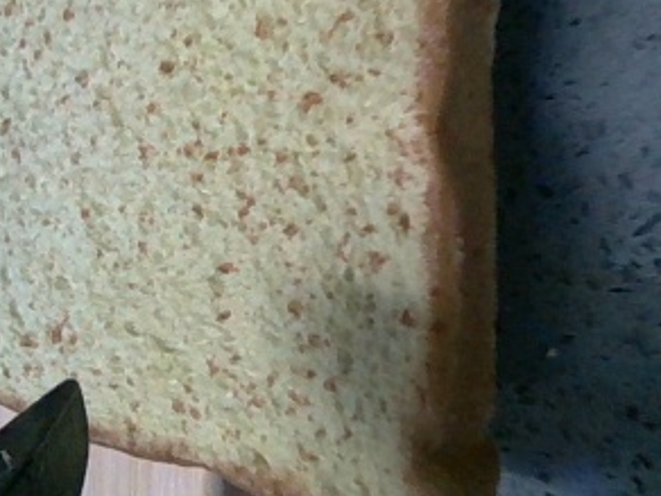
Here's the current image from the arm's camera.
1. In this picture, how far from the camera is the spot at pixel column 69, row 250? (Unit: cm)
16.0 centimeters.
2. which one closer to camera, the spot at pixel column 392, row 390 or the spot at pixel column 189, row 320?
The spot at pixel column 392, row 390.
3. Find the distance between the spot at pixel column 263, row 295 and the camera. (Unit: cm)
13.1 centimeters.
